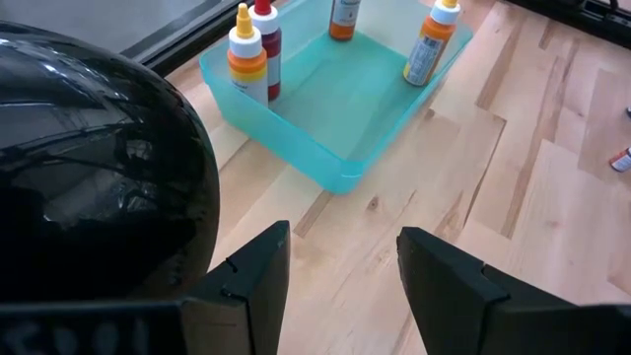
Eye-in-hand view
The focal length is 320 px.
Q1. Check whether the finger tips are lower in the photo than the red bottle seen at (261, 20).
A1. Yes.

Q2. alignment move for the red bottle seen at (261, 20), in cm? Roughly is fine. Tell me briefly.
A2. Roughly 6 cm left and 9 cm up.

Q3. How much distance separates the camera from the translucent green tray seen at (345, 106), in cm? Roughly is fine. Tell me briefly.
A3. 37 cm.

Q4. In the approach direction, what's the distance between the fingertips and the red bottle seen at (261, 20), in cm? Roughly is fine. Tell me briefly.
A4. Looks like 21 cm.

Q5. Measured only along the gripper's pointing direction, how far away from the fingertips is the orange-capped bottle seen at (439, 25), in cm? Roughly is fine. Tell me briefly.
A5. Approx. 27 cm.

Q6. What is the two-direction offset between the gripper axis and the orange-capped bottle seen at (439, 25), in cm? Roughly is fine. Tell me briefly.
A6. Correction is 12 cm right and 10 cm up.

